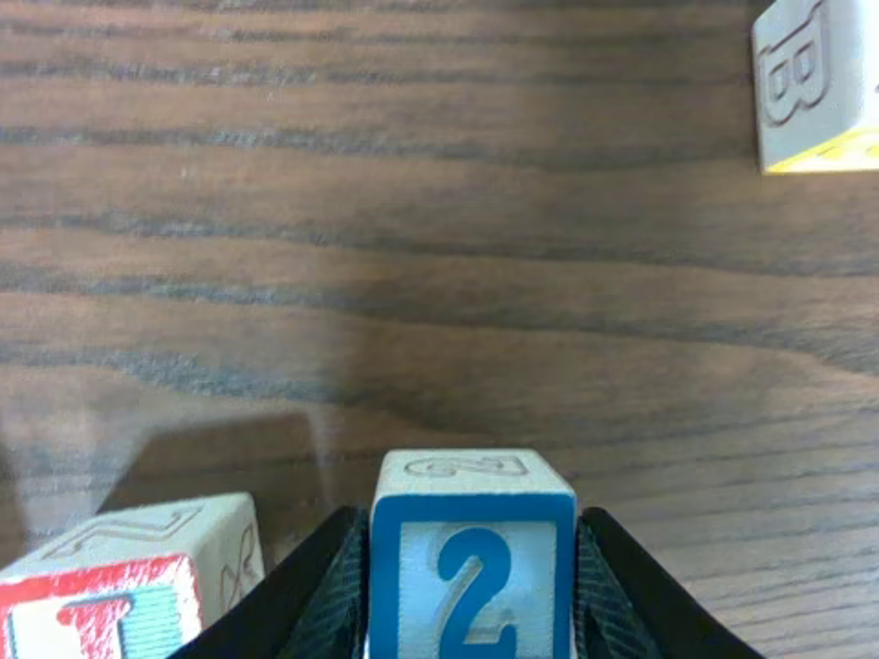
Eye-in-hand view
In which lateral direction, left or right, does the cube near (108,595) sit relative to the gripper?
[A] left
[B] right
[A] left
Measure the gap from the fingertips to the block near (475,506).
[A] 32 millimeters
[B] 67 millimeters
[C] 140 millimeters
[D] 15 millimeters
[D] 15 millimeters
